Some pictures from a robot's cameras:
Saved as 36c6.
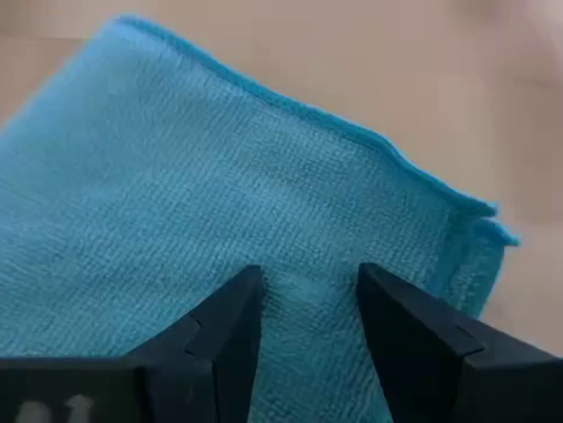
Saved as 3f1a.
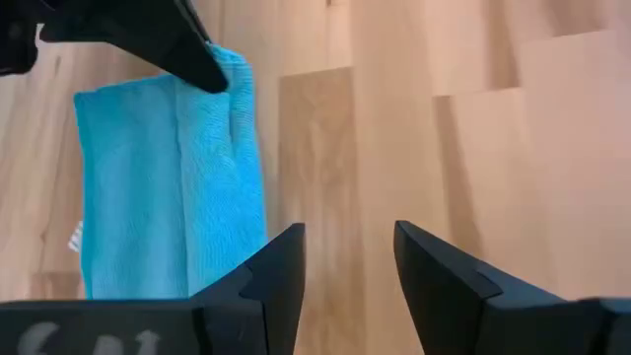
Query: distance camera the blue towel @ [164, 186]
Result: 0.188m
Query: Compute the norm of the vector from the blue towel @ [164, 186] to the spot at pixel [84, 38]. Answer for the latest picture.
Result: 0.084m
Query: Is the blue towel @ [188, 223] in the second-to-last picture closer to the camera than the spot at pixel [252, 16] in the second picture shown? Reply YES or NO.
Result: YES
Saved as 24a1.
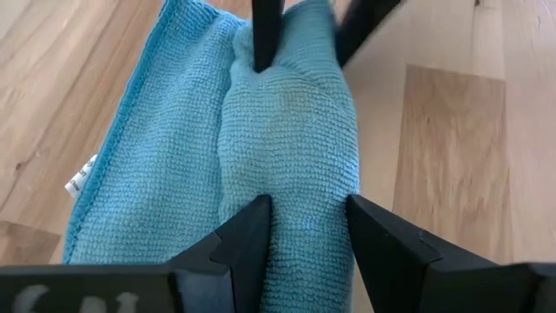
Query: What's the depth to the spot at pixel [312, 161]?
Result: 0.107m
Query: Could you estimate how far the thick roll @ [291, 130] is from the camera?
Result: 0.114m
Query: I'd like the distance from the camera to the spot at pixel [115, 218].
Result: 0.118m
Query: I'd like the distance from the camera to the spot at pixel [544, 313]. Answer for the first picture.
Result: 0.111m
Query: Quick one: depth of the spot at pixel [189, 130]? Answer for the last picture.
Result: 0.131m
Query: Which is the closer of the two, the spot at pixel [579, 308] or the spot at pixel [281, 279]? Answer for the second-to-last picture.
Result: the spot at pixel [579, 308]
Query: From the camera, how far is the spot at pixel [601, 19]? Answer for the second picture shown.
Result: 0.167m
